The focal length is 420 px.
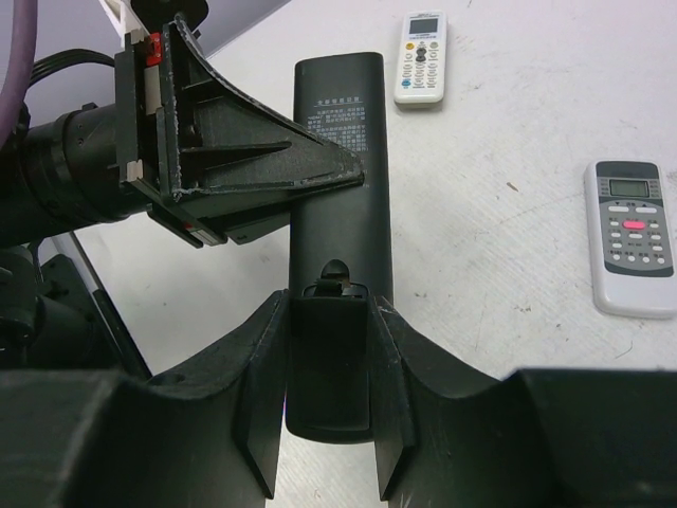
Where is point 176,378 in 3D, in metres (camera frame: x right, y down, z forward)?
(-0.029, 0.023, 0.074)

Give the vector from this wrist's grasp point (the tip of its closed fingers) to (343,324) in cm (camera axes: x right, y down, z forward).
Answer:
(0.6, 0.9, 1.2)

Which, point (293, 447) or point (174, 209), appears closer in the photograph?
point (174, 209)

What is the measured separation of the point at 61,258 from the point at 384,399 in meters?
0.42

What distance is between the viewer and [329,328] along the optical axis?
0.16 meters

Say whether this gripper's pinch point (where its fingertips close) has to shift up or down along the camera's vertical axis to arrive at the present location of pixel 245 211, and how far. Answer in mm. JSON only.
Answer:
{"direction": "up", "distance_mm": 39}

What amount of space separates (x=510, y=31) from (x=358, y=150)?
0.36m

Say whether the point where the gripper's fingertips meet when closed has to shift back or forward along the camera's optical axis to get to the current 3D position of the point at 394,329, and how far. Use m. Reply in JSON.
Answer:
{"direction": "back", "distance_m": 0.040}

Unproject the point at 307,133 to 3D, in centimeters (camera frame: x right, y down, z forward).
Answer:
(-1.3, -5.5, 19.2)

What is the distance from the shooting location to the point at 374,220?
18.4cm

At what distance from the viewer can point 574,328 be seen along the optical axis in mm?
307

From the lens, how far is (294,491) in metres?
0.30

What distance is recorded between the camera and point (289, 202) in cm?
19.9

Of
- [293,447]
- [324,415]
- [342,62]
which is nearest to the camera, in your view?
[324,415]

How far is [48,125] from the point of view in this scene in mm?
205

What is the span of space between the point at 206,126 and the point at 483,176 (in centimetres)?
26.5

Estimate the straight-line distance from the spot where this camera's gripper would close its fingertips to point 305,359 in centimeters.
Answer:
2.9

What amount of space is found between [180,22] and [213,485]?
21.0 centimetres

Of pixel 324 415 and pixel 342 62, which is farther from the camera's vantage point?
pixel 342 62

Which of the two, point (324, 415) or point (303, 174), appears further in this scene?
point (303, 174)

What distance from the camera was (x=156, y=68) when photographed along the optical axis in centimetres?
20.1

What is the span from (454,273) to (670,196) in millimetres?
186

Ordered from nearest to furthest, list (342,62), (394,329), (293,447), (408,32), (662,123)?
1. (394,329)
2. (342,62)
3. (293,447)
4. (662,123)
5. (408,32)

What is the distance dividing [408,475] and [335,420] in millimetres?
84

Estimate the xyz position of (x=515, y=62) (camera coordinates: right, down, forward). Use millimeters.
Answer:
(186, -196, 427)

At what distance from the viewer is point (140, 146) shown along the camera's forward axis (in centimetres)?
18.0

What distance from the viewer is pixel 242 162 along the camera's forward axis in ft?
0.63
